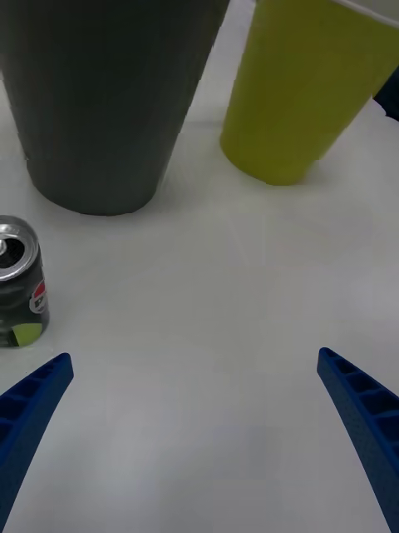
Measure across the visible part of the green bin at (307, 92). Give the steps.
Physical span ~ 16.6 cm
Edge pixels: (239, 66), (367, 101)
Apparent span = sqrt((367 - 239)**2 + (101 - 66)**2) = 133 px
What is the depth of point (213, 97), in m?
0.599
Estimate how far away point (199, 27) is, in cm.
22.8
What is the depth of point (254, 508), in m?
0.246
